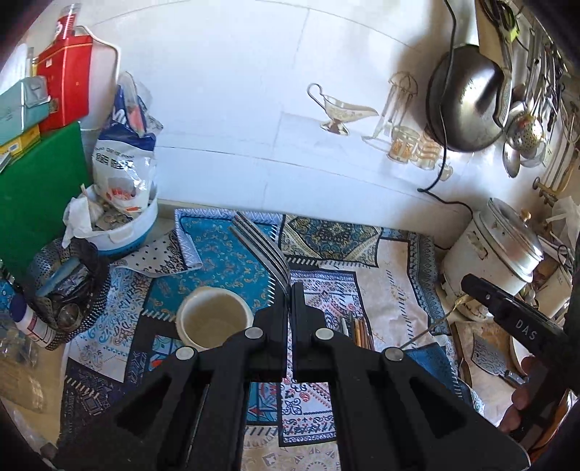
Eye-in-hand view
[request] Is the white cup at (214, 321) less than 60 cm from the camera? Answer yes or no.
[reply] Yes.
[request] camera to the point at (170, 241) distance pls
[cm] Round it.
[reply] Roughly 40 cm from the viewpoint.
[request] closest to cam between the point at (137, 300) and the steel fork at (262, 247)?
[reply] The steel fork at (262, 247) is nearer the lens.
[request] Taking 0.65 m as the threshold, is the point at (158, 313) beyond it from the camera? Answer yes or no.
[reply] No.
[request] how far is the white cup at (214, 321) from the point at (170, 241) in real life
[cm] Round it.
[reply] Approximately 22 cm.
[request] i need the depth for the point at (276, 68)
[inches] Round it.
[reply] The point at (276, 68) sits about 11 in away.
